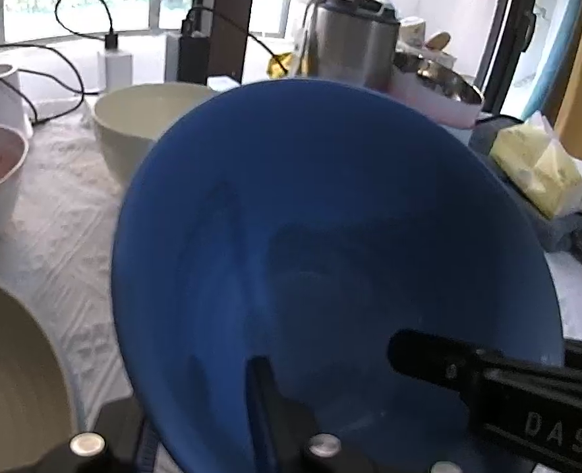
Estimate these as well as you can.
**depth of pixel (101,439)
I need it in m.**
0.070 meters

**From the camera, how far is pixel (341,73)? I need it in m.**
0.358 meters

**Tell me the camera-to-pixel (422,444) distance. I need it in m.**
0.146 meters

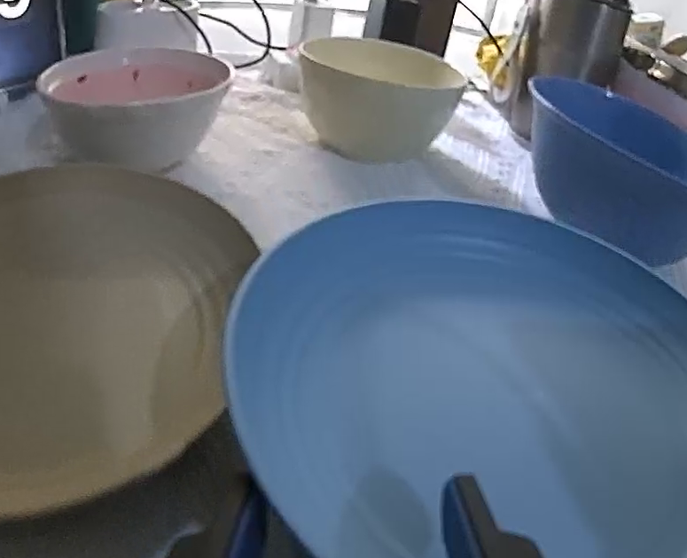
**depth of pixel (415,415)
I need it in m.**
0.166 meters

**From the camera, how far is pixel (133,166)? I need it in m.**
0.283 meters

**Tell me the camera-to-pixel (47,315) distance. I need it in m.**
0.201 meters

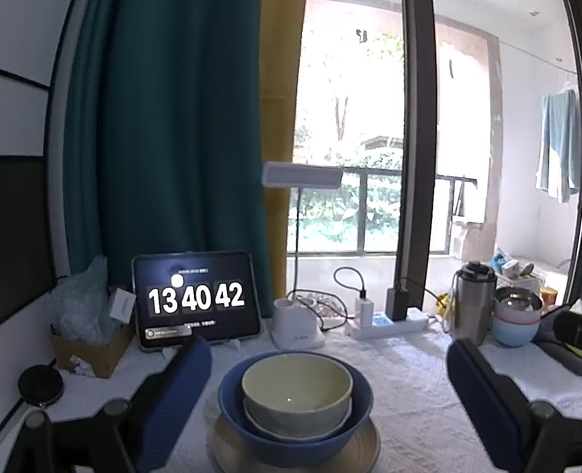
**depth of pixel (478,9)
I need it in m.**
1.822 meters

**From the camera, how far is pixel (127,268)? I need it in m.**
0.629 meters

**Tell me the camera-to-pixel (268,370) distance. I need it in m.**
0.351 meters

